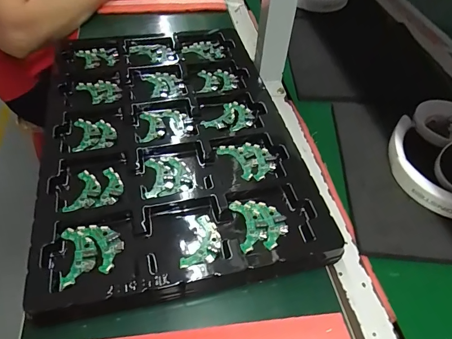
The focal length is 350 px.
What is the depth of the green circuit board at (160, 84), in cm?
53.9
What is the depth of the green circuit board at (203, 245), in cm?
36.3
